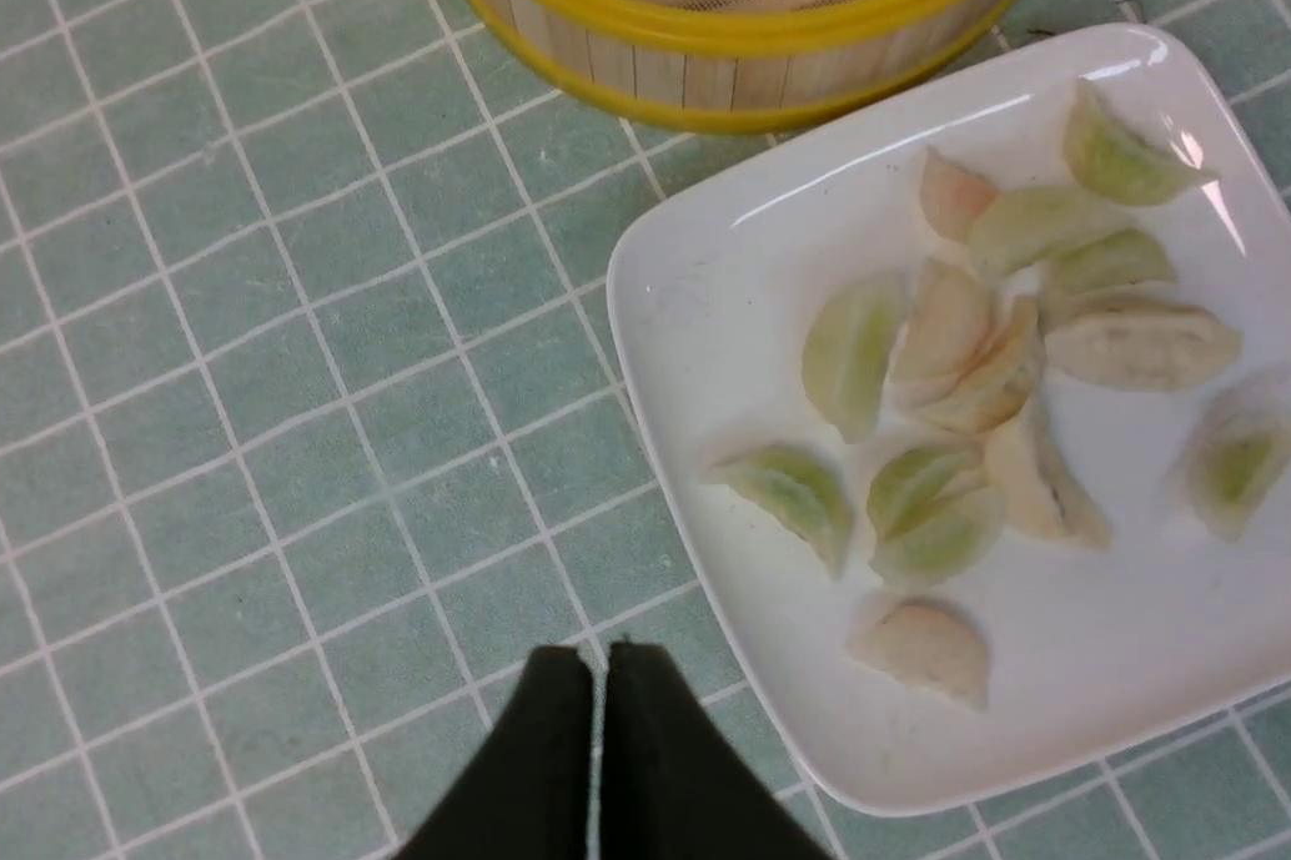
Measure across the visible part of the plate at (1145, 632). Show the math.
Physical size ≈ 23.4 cm
Edges: (884, 103), (1143, 739)
Apparent size = √((1143 - 884)² + (739 - 103)²) = 687 px
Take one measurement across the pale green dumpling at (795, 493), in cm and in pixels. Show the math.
Physical size ≈ 4.5 cm
Edges: (747, 453), (849, 537)
Apparent size = √((849 - 747)² + (537 - 453)²) = 132 px
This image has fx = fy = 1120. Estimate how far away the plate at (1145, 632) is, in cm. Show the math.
Depth = focal length · physical size / apparent size = 1120 · 23.4 / 687 = 38.1 cm
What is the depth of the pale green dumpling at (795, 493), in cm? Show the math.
Depth = focal length · physical size / apparent size = 1120 · 4.5 / 132 = 38.2 cm
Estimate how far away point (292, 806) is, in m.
0.40
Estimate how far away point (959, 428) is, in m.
0.39
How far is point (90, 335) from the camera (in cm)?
44.0
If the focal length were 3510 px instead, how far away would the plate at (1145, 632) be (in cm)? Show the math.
Depth = focal length · physical size / apparent size = 3510 · 23.4 / 687 = 119.6 cm
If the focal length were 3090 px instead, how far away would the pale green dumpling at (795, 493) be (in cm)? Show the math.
Depth = focal length · physical size / apparent size = 3090 · 4.5 / 132 = 105.3 cm
